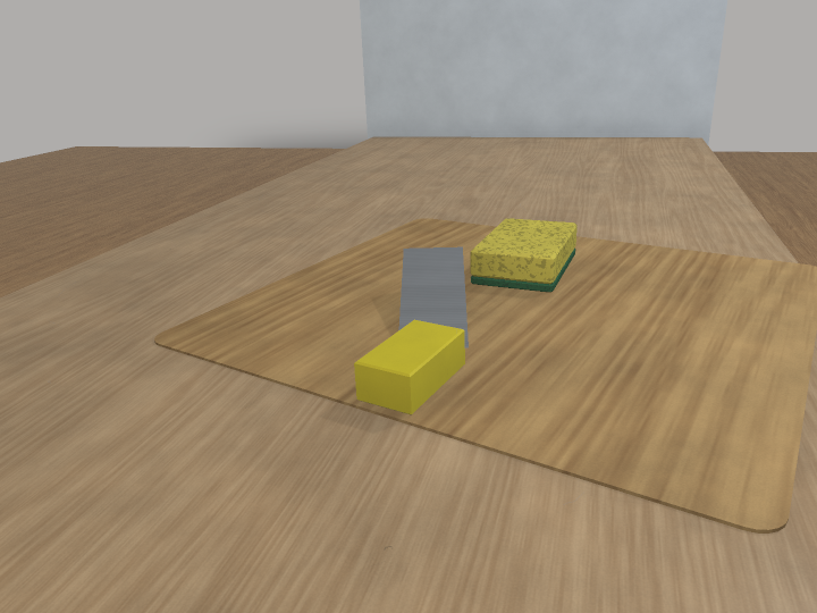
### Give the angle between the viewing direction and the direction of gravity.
68 degrees

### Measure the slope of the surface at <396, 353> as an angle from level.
0 degrees

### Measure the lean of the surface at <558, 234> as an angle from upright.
89 degrees

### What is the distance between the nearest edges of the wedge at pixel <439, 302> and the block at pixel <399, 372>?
0.8 centimetres

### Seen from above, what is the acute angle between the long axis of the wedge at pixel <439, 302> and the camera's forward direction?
3 degrees

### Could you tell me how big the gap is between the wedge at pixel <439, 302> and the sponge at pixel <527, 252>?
1.2 centimetres

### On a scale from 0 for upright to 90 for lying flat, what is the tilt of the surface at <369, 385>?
0 degrees

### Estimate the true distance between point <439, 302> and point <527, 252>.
8.7 centimetres

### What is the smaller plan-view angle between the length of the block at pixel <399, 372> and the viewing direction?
31 degrees

